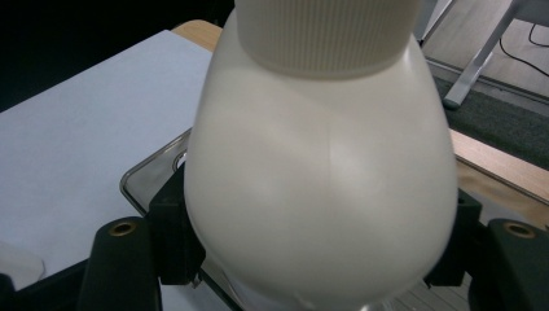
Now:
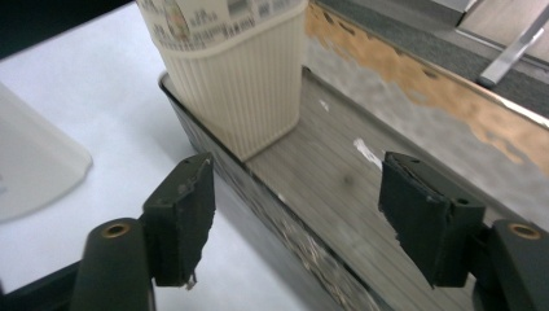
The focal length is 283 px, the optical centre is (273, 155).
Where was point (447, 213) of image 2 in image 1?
on the gripper
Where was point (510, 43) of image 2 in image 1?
[466, 66]
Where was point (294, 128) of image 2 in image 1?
hidden
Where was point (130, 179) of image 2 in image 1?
hidden
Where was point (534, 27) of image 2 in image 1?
[484, 51]
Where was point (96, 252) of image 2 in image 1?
on the gripper
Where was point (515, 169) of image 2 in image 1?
hidden
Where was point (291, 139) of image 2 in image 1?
hidden
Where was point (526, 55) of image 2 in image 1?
[481, 76]
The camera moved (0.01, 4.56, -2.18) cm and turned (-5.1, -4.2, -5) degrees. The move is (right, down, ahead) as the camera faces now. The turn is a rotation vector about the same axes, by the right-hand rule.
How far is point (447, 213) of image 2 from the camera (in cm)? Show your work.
Match in image 1: it moves with the camera, so can't triangulate
Depth by eye ≈ 6.9 cm
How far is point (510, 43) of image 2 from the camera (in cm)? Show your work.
Match in image 1: (466, 66)
Lens distortion: small
Corrected for the turn = (466, 66) rotated by (5.1, 4.2, 5) degrees = (514, 51)
Parallax in y = 51 - 43 = 8 px, too small to triangulate
Depth by eye ≈ 128.4 cm
